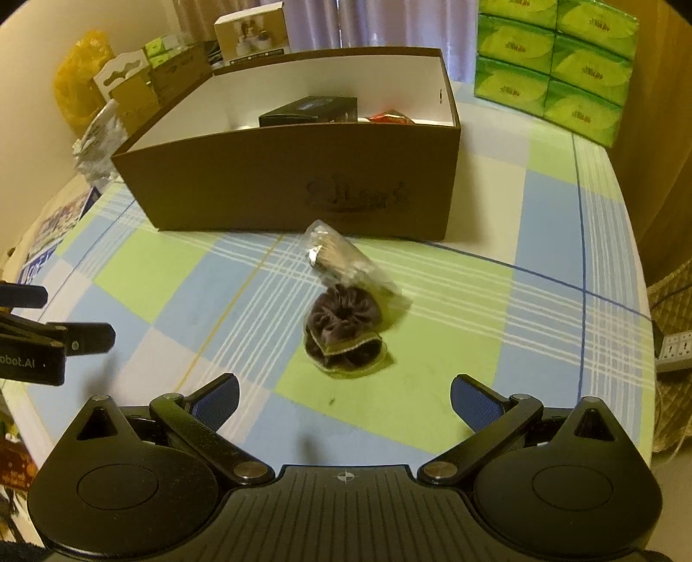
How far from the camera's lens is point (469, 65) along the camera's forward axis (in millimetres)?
1041

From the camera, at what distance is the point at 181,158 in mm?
246

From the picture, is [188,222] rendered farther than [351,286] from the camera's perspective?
Yes

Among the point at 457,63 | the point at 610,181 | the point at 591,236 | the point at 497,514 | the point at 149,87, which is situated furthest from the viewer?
the point at 457,63

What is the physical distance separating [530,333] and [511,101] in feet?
1.424

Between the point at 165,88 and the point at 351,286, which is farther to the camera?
the point at 165,88

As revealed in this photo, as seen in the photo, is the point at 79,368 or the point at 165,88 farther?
the point at 165,88

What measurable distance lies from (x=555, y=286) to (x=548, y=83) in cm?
37.6

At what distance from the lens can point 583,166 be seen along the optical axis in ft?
1.105

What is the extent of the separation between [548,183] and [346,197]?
26.2 centimetres

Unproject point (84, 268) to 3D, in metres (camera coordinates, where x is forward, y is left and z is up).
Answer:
(0.335, 0.358, 0.042)

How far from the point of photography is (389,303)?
0.259 meters

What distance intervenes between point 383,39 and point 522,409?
5.156 ft

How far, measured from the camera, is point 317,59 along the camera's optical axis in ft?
1.155

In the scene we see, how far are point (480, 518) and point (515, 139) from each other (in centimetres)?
48.0

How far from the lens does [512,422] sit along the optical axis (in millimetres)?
74

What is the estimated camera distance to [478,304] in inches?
9.80

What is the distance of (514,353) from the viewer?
0.221m

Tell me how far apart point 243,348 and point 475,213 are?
255mm

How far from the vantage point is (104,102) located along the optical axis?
0.940m

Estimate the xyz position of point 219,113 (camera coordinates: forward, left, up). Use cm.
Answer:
(42.7, 20.0, 29.5)

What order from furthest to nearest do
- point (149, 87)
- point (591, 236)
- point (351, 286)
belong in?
1. point (149, 87)
2. point (591, 236)
3. point (351, 286)

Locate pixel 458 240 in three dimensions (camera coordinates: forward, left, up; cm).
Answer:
(28.6, -10.5, 5.5)
